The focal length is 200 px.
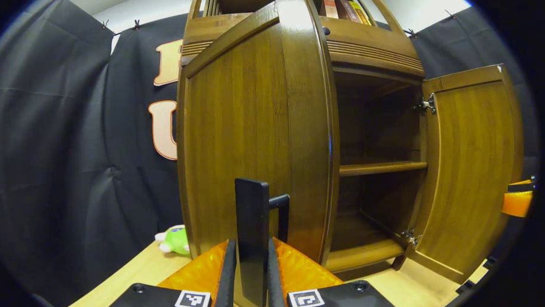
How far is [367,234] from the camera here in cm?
54.8

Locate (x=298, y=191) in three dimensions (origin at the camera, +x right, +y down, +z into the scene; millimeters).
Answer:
(20, 32, 139)

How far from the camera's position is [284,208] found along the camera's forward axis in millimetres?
146

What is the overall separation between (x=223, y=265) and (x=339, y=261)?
46.3 cm

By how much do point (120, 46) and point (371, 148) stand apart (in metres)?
1.449

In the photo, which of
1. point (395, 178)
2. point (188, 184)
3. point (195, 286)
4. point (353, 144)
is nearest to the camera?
point (195, 286)

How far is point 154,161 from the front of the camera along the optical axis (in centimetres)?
83.3

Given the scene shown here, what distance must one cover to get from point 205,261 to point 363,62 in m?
0.438

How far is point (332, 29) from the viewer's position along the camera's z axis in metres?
0.327

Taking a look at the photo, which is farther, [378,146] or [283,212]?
[378,146]

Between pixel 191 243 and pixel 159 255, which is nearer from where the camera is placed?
pixel 191 243

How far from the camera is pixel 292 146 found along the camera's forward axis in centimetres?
14.2

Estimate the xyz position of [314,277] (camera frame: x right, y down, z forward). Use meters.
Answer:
(0.024, 0.071, 0.078)

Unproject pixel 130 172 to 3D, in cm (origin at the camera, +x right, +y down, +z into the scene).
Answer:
(-72.5, 11.2, 79.6)

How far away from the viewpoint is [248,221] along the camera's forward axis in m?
0.118

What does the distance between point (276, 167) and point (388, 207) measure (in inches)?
22.63

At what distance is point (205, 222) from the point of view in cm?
28.5

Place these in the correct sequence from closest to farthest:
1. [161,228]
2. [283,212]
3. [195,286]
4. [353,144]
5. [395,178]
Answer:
[195,286]
[283,212]
[395,178]
[353,144]
[161,228]

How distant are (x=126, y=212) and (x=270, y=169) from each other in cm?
98.7

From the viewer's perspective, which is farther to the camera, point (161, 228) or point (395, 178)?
point (161, 228)

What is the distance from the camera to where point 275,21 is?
142mm

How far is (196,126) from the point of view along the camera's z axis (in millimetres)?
287

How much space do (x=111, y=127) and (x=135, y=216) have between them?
1.808 ft
